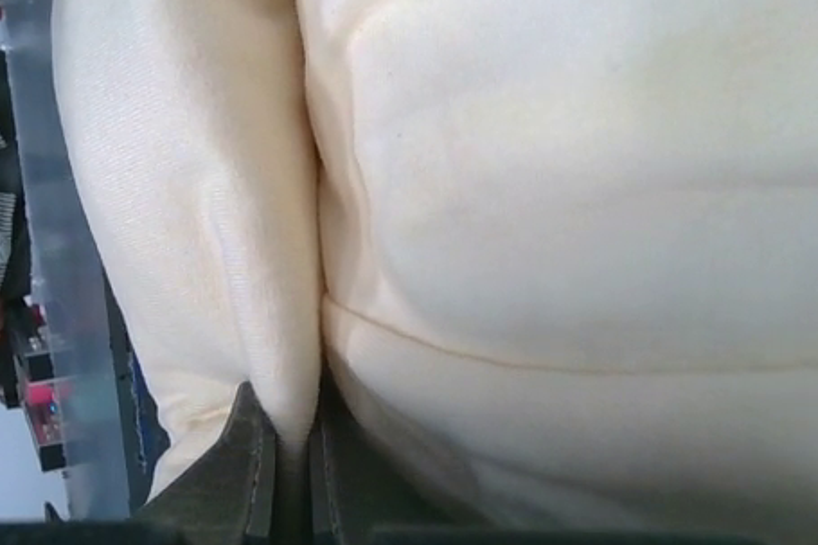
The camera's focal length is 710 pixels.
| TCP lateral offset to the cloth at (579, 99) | right 1.3 in |
